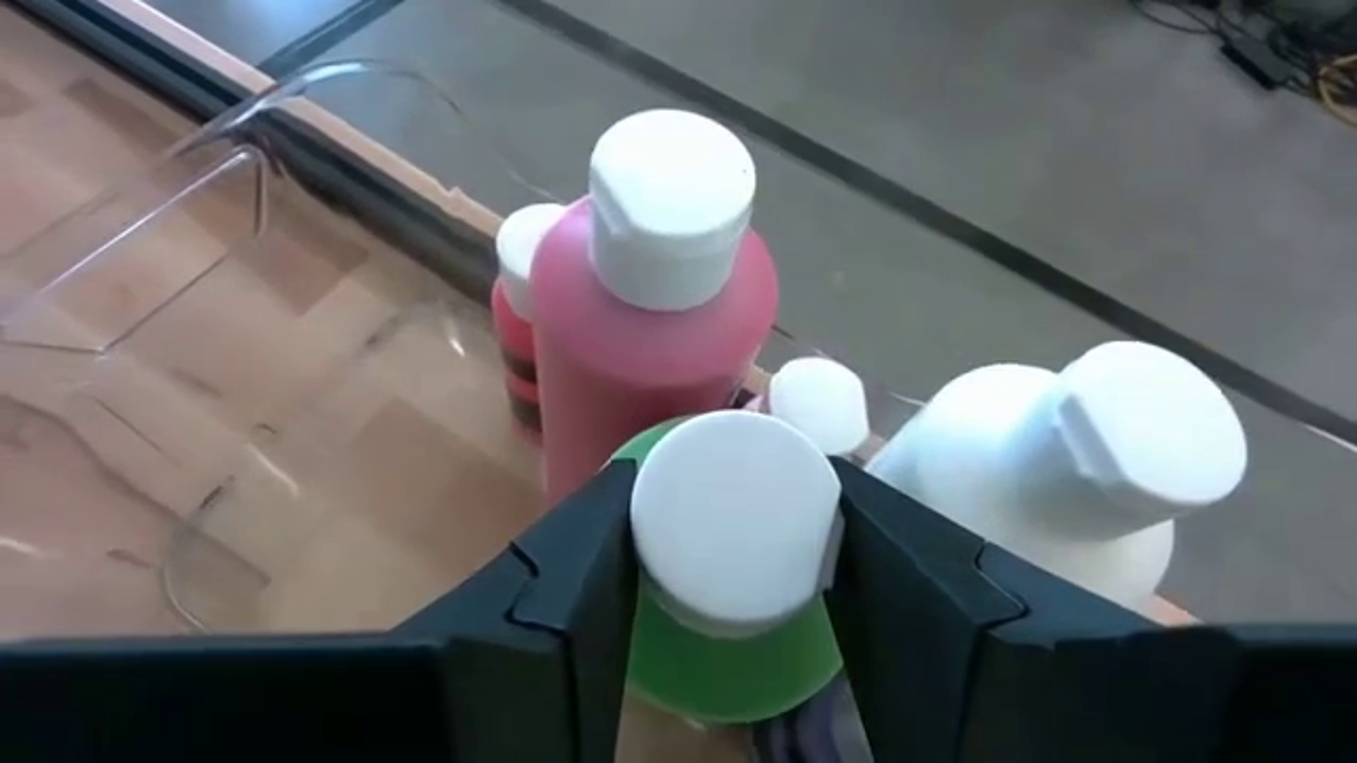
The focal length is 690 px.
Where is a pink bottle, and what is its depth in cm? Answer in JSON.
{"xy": [651, 265], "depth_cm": 11.3}
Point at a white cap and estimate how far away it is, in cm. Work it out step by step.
Pixel: (671, 162)
Edge pixels: (673, 111), (673, 310)
Size in the image = 310 − 111 = 199 px
Real size ≈ 3.3 cm
Distance = focal length × real size / size in the image = 690 × 3.3 / 199 = 11.4 cm
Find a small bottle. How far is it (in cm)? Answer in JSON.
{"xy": [1063, 458], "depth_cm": 10.4}
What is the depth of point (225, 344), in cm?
26.6
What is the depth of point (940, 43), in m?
1.834
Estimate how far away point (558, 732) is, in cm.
5.8
